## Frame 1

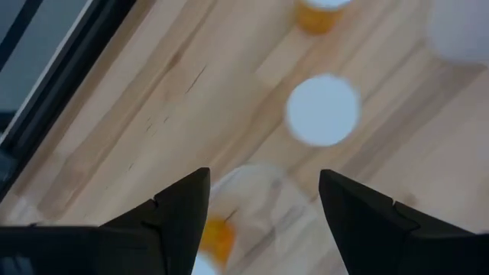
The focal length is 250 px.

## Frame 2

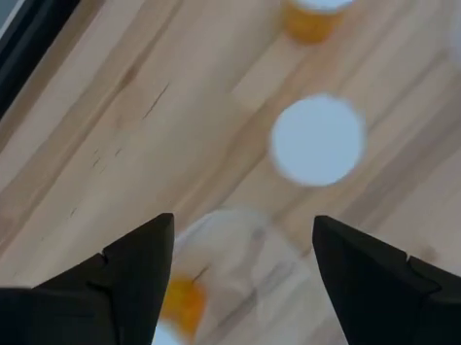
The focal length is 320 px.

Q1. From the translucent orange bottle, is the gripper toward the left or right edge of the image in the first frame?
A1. left

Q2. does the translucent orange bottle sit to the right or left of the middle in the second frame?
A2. right

